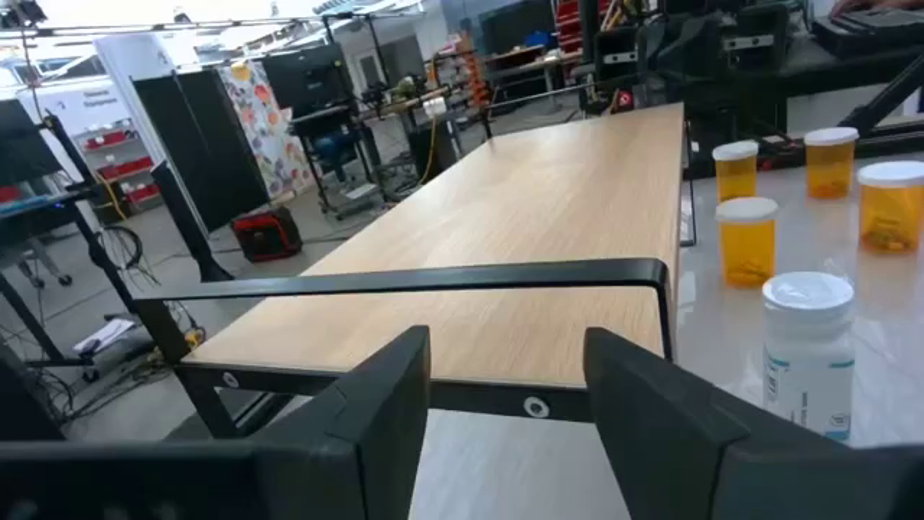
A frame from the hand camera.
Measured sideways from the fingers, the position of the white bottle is 177 millimetres to the right.
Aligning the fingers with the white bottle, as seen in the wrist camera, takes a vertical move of 95 millimetres down.
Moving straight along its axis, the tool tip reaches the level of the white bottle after 118 millimetres.
